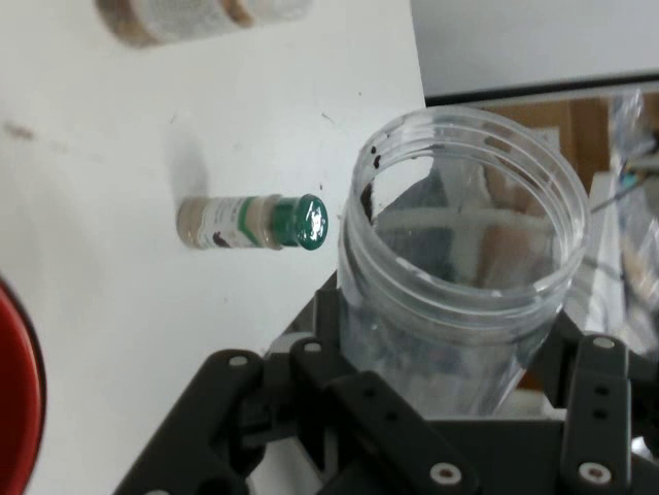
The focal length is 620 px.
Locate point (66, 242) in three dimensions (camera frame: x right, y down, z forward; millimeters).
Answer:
(-153, -2, 363)

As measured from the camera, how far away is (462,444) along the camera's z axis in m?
0.110

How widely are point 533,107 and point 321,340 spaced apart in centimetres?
116.8

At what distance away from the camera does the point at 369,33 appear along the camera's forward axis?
68.7 centimetres

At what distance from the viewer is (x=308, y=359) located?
13.9 cm

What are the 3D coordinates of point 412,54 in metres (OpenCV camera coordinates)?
(0.103, -0.243, 0.789)

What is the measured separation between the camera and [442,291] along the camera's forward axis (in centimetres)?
14.6

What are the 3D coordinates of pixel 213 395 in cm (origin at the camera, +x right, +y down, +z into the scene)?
(-2.3, 3.0, 12.4)

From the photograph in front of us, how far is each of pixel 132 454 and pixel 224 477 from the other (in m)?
0.340

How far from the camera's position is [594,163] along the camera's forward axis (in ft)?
3.973

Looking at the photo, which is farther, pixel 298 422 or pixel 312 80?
pixel 312 80

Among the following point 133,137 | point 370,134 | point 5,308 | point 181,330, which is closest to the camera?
point 5,308

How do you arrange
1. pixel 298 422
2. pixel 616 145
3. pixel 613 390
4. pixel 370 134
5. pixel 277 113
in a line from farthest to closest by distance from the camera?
pixel 616 145 → pixel 370 134 → pixel 277 113 → pixel 298 422 → pixel 613 390

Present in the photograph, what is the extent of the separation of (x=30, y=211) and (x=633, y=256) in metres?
1.194

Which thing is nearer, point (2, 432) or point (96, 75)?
point (2, 432)

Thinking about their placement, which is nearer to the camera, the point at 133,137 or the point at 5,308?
the point at 5,308

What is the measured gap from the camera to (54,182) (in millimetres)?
356

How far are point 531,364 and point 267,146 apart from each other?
0.391 meters

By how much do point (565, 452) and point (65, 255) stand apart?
1.068 ft

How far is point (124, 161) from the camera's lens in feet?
1.308

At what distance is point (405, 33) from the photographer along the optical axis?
769 millimetres

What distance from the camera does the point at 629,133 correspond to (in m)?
1.254

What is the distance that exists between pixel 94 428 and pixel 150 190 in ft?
0.506
